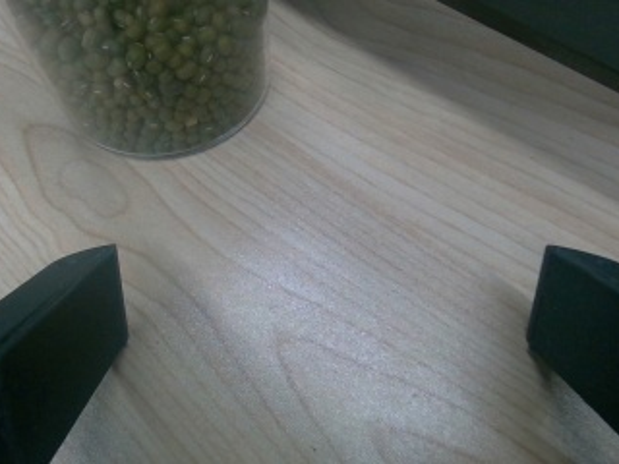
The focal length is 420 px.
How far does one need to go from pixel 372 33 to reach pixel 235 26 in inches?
2.36

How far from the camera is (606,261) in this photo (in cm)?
7.3

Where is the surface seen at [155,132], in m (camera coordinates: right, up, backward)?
(-0.038, 0.025, -0.102)

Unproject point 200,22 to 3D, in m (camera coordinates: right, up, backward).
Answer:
(-0.023, 0.043, -0.085)

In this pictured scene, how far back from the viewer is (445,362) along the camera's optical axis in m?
0.089

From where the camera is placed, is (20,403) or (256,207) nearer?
(20,403)

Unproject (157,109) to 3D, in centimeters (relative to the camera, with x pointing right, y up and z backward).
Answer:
(-3.6, 2.9, -9.7)

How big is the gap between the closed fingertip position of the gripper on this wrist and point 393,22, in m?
0.083

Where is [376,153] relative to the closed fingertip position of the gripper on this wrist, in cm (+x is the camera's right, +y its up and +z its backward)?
(1.4, 2.7, -0.1)

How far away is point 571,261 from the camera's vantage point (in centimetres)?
7.2

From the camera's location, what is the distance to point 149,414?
82 mm

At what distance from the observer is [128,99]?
0.094m

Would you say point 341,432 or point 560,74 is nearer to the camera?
point 341,432

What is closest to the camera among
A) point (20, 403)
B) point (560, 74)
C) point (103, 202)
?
point (20, 403)

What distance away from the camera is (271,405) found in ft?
0.275

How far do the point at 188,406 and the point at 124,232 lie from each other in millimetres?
44

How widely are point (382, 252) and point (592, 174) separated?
61 millimetres

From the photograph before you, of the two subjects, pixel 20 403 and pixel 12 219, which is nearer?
pixel 20 403

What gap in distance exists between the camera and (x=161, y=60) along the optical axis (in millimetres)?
88

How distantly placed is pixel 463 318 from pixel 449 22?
3.90 inches

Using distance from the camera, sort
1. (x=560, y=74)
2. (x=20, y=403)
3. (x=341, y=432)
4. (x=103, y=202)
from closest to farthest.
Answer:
1. (x=20, y=403)
2. (x=341, y=432)
3. (x=103, y=202)
4. (x=560, y=74)

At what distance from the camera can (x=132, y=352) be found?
0.287 ft

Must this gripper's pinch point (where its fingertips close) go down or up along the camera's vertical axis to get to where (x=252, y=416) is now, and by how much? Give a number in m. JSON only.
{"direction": "down", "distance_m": 0.030}

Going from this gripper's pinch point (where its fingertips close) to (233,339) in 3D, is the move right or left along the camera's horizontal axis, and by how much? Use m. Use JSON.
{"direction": "left", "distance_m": 0.020}

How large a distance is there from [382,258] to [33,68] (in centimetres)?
12.0

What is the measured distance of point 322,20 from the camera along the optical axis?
0.453ft

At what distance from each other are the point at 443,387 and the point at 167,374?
0.057 metres
